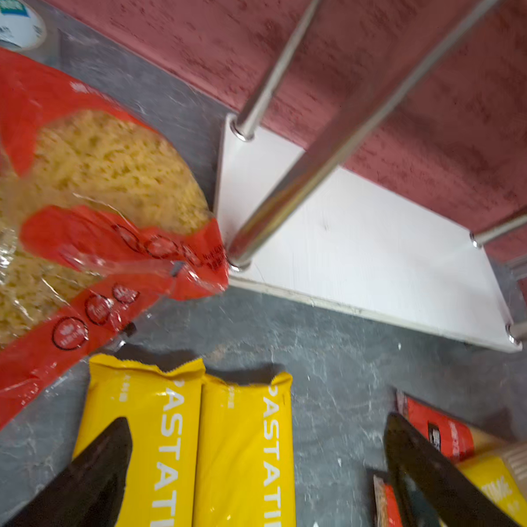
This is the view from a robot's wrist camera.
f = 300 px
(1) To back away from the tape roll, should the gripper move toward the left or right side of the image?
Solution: Right
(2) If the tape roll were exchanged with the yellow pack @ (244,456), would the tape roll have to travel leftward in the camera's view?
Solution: No
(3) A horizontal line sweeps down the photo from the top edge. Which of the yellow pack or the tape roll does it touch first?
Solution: The tape roll
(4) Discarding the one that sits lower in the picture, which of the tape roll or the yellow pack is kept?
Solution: The tape roll
